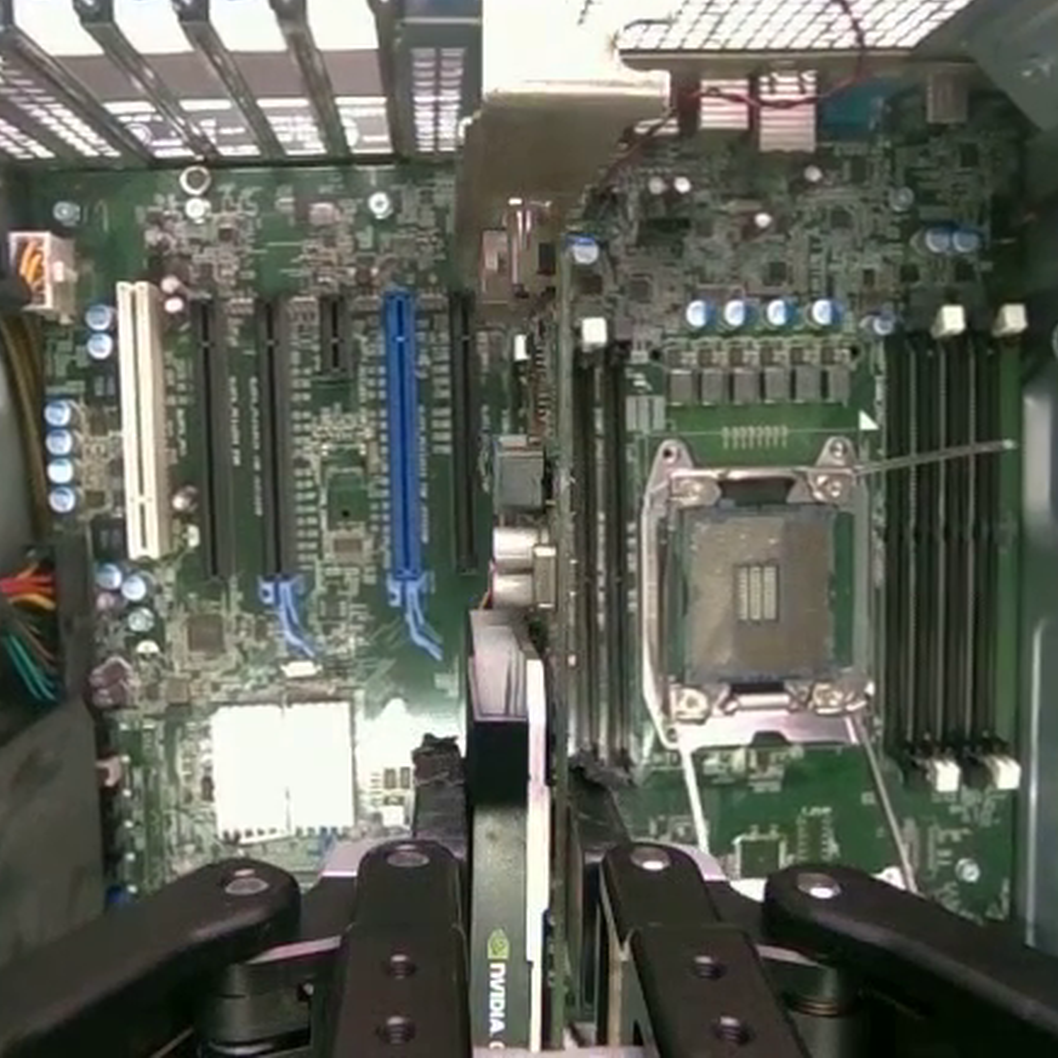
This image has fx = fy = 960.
left or right: which way does the gpu go to reach the processor socket?
right
Is the processor socket too wide relative to a 7 inches gripper opening? Return a boolean.
False
Imagine the robot picked up the gpu and placed it at the processor socket. Would it have moved the object closer to the camera or farther from the camera?
farther
